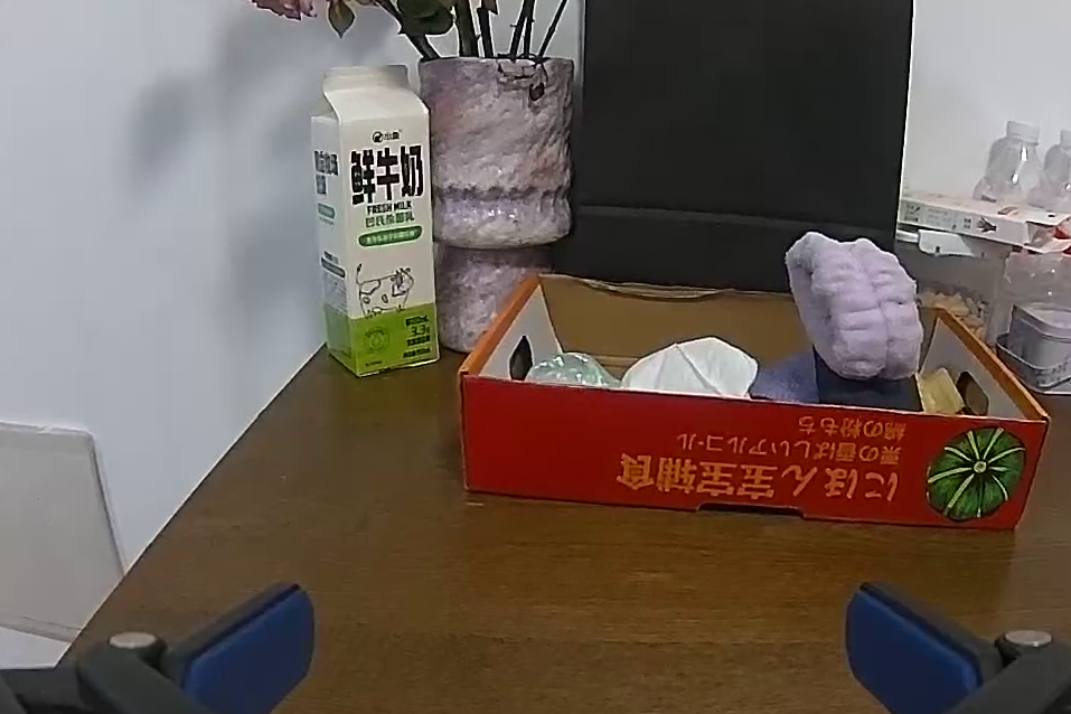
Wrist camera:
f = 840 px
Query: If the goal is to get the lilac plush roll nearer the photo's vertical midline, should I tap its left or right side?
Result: right
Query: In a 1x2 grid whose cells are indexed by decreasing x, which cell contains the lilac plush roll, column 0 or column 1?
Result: column 0
